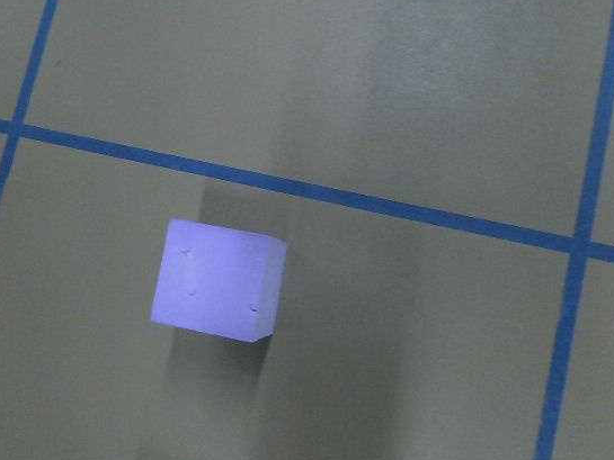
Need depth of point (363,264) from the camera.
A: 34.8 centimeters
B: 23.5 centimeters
A

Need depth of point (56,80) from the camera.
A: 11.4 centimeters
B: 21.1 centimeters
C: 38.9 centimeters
C

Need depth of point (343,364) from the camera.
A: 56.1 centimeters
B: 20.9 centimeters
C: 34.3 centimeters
C

